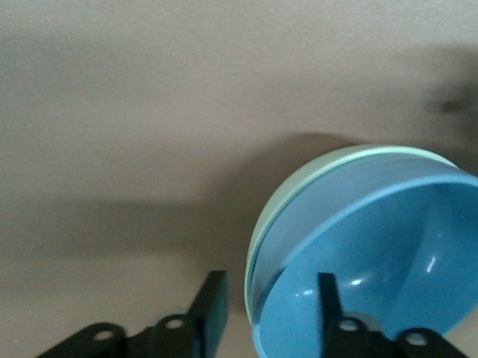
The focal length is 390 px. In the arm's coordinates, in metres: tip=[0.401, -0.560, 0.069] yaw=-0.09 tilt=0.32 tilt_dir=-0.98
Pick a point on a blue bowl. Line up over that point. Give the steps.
Blue bowl: pixel (412, 233)
Where the gripper would land: (253, 229)
Offset right in the image: about 0.092 m
Offset up in the image: about -0.003 m
Image right, in the arm's axes = (cos(yaw), sin(yaw)) = (cos(-0.09), sin(-0.09)) = (0.996, -0.090)
Image up, in the arm's axes = (-sin(yaw), cos(yaw)) = (0.090, 0.996)
Move = offset right * image right + offset up * image up = 0.092 * (0.996, -0.090) + (-0.003) * (0.090, 0.996) = (0.091, -0.011) m
Goal = tip + move = (0.401, -0.560) + (0.091, -0.011) = (0.492, -0.571) m
Length of the move = sqrt(0.091^2 + (-0.011)^2) = 0.092 m
Lined up before moving (within 0.02 m)? 0.092 >= 0.02, so no
